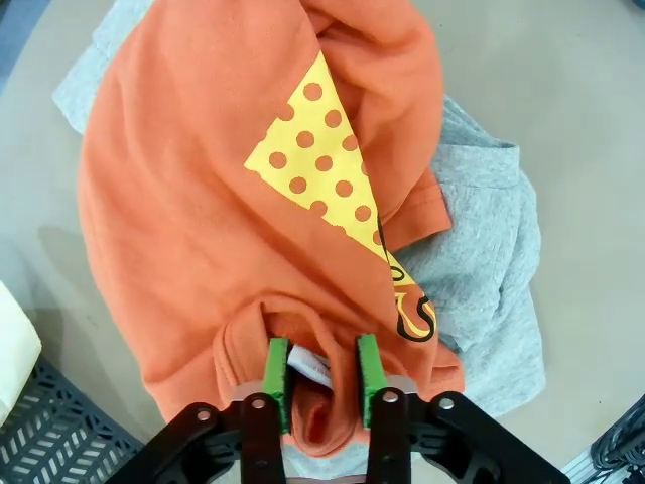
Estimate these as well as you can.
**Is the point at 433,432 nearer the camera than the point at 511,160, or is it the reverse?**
the point at 433,432

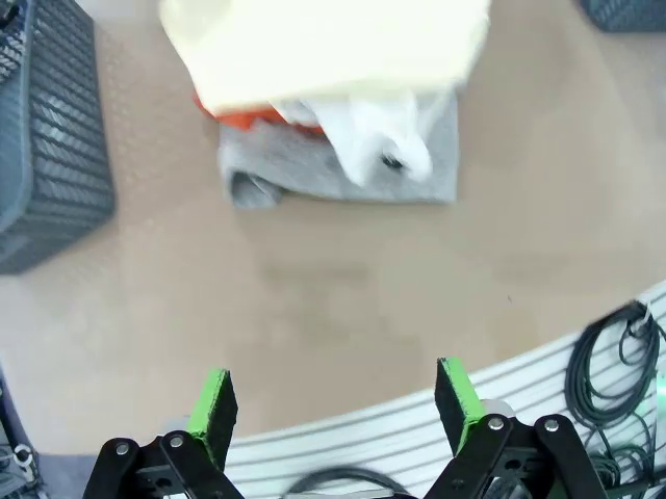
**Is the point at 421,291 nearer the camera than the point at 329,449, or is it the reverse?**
the point at 421,291

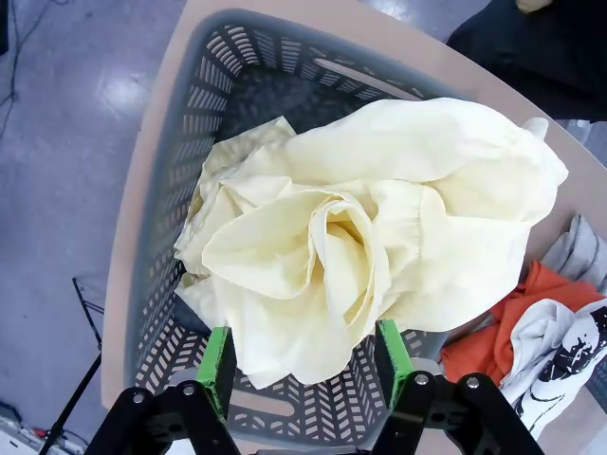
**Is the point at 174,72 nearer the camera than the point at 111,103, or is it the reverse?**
the point at 174,72

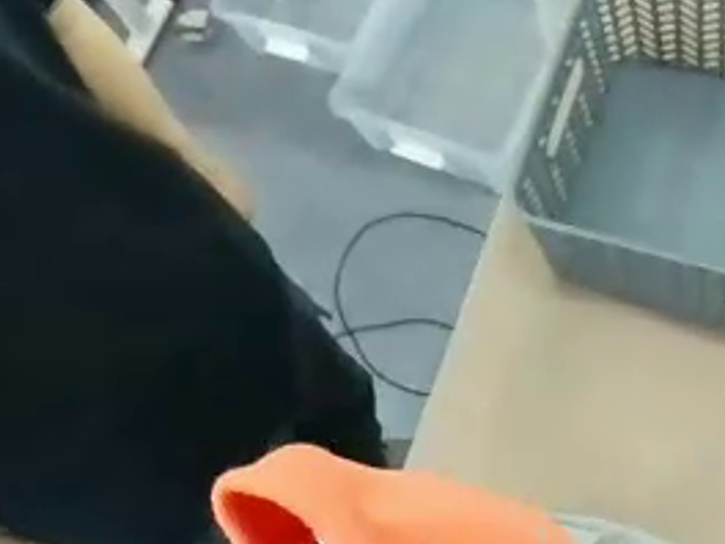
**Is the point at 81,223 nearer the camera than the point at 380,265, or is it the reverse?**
the point at 81,223

